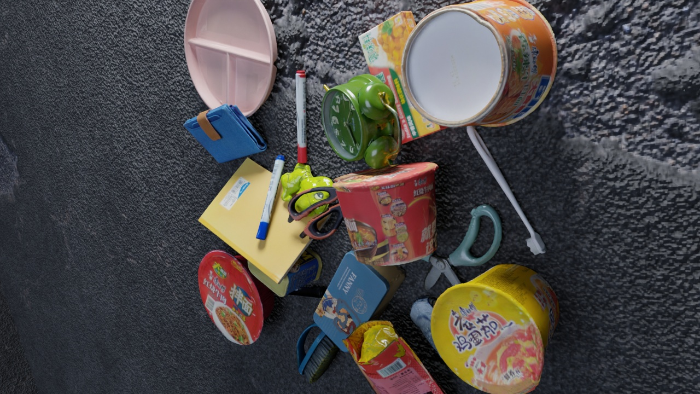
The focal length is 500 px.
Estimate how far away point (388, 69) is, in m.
0.645
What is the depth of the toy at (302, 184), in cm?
81.4
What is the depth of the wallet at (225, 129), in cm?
88.3
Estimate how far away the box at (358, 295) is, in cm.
78.6
